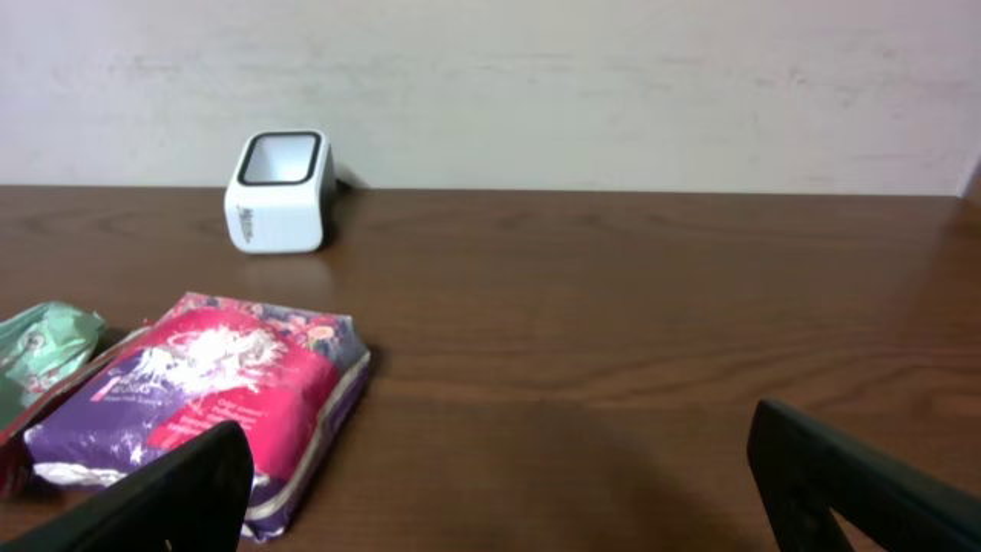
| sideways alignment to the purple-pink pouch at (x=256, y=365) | Left by 12.2 centimeters. |
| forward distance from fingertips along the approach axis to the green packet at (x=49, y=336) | 19.2 centimeters. |
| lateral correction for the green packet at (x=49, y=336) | Left. |
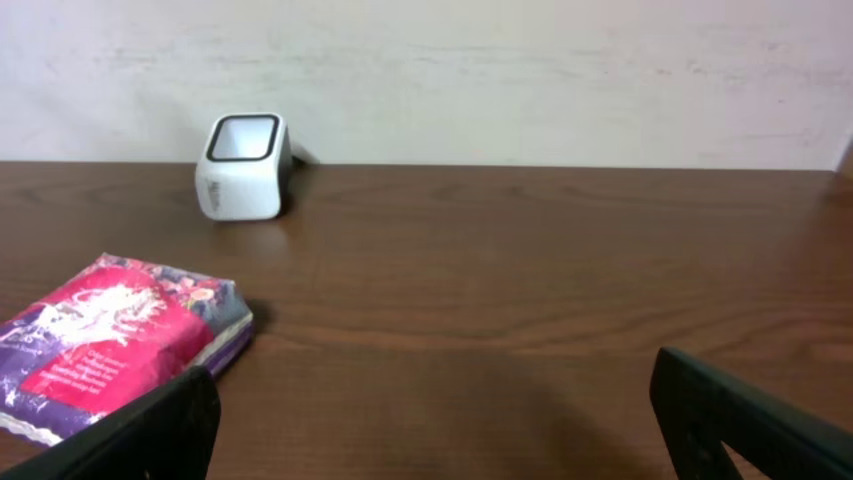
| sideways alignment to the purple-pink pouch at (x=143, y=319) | Left by 17.1 centimeters. |
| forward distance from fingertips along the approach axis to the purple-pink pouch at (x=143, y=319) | 14.4 centimeters. |
